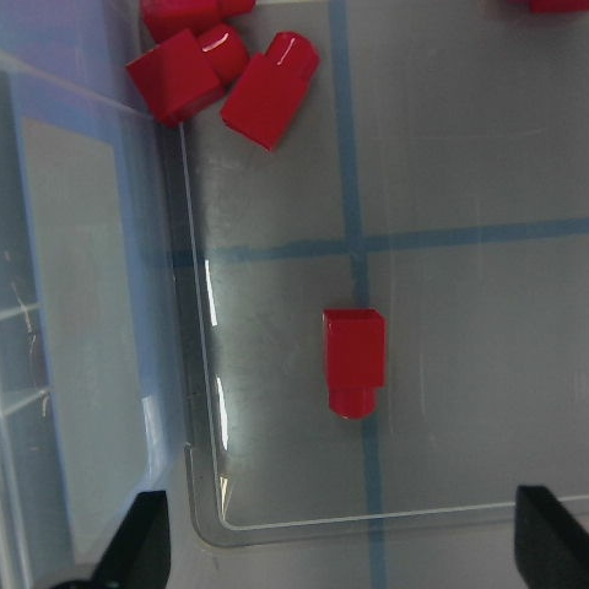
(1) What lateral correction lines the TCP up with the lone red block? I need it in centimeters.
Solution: right by 1.9 centimeters
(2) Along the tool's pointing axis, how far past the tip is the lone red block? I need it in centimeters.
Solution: 14.2 centimeters
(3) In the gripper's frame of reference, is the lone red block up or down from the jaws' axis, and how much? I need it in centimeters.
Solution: up by 0.9 centimeters
